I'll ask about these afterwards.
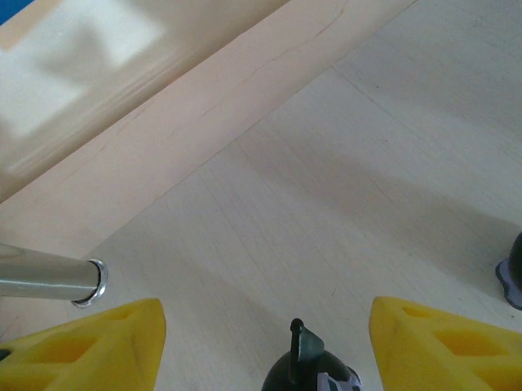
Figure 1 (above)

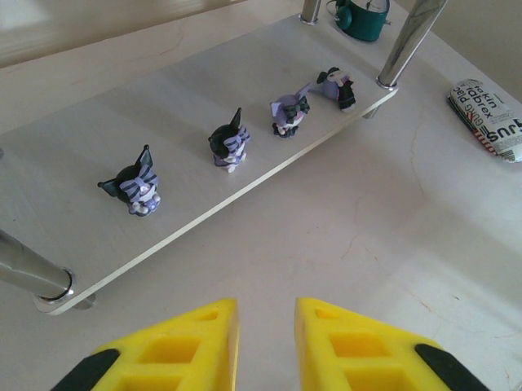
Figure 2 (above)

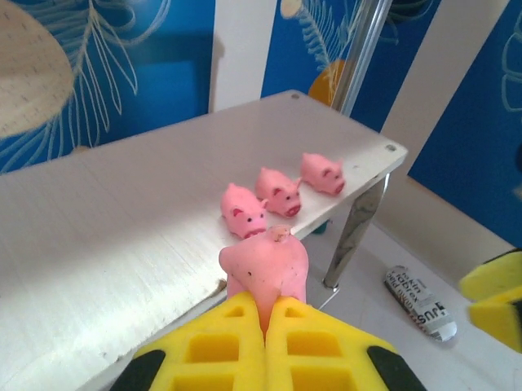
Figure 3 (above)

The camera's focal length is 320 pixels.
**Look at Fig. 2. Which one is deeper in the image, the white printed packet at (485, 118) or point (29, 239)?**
The white printed packet at (485, 118)

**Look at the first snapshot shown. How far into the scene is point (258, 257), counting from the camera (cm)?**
Around 17.7 cm

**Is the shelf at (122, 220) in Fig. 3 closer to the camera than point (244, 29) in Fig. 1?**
Yes

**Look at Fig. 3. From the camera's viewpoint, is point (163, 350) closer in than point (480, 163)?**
Yes

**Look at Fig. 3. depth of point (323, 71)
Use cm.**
Around 74.5 cm

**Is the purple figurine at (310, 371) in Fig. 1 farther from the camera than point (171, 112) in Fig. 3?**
No

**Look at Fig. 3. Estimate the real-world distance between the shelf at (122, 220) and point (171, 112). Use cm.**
Around 35.2 cm

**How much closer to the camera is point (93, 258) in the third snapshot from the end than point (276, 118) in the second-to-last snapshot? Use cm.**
13.3 cm

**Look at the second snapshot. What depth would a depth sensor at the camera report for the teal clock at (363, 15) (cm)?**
Around 55.5 cm

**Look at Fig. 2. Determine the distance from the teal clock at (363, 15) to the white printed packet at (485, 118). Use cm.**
Around 26.4 cm

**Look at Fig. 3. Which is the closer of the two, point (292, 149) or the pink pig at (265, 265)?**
The pink pig at (265, 265)

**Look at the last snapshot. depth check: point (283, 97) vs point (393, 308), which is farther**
Point (393, 308)

